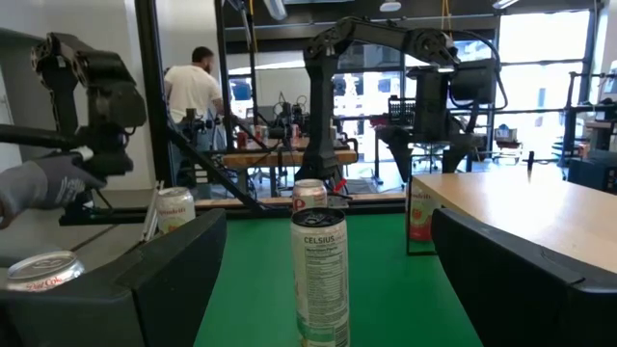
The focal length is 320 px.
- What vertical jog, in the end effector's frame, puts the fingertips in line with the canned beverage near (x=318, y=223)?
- Down: 8.4 cm.
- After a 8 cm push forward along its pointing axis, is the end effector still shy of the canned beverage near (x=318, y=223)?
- Yes.
